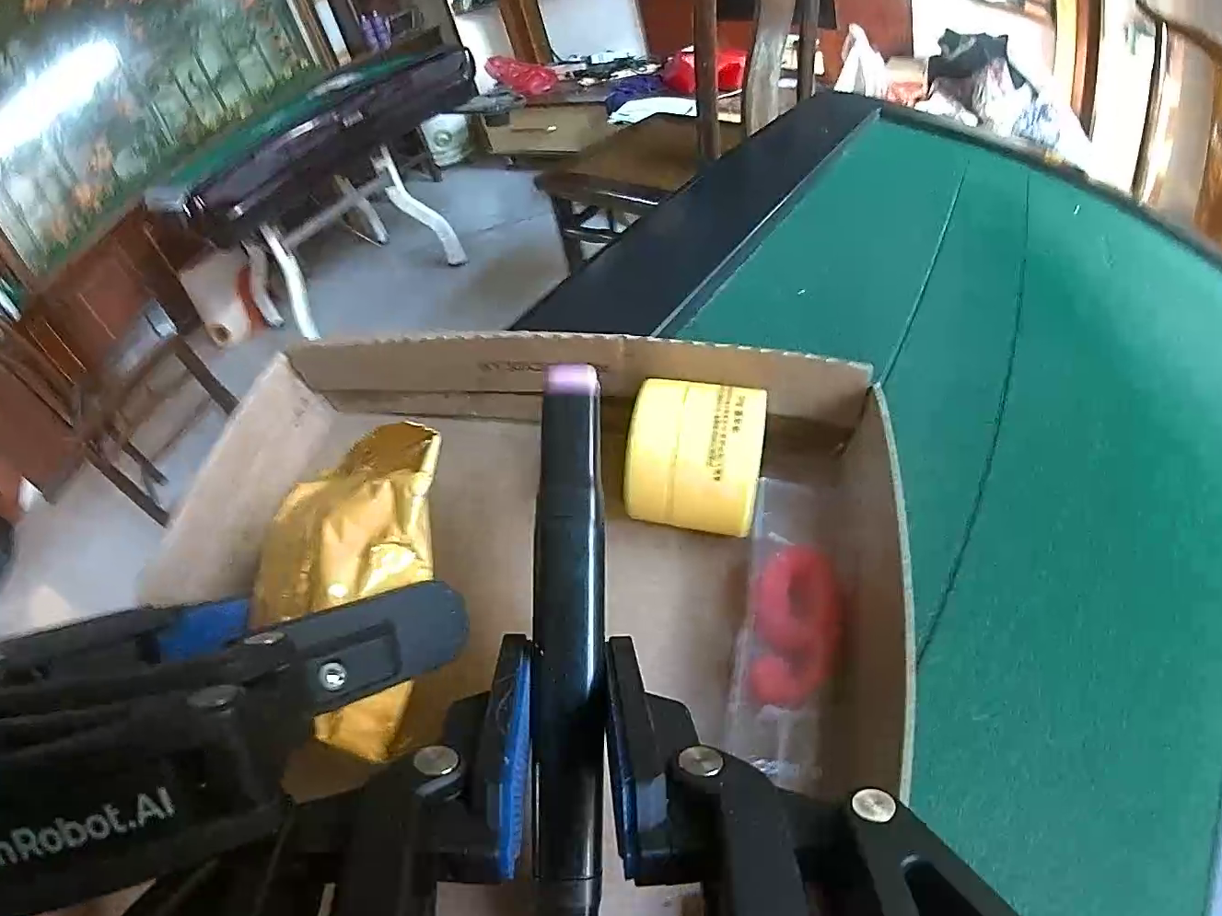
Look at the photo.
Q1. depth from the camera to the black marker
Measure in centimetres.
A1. ~11.3 centimeters

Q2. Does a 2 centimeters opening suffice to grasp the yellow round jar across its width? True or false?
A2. false

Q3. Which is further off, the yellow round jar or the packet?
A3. the yellow round jar

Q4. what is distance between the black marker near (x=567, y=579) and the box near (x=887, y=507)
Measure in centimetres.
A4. ~8.4 centimeters

